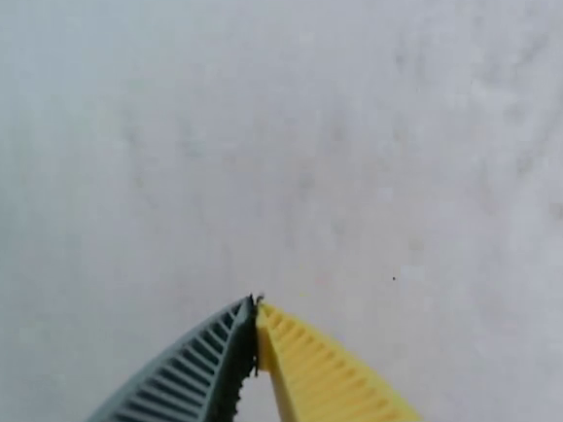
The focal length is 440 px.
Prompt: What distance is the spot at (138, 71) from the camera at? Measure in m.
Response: 0.205 m.

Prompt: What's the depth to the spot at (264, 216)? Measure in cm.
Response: 17.5 cm.

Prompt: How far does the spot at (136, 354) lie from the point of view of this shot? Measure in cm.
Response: 15.9 cm.

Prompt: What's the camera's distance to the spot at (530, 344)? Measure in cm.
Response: 15.2 cm.

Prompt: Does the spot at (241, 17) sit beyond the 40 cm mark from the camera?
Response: No.

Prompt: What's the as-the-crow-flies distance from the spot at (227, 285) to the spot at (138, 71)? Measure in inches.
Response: 4.3 in.

